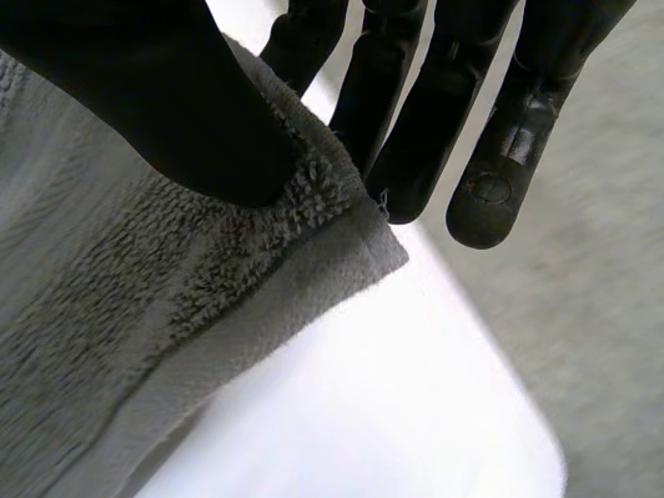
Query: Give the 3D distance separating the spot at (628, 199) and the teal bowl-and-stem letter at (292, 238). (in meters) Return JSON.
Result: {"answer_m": null}
